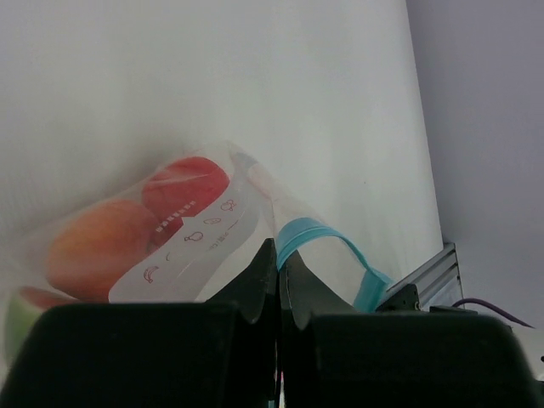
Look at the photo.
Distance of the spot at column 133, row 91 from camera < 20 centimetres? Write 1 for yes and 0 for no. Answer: 0
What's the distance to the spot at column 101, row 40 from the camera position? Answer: Maybe 24.9 centimetres.
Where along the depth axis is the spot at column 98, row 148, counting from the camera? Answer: It's 24.2 centimetres away.
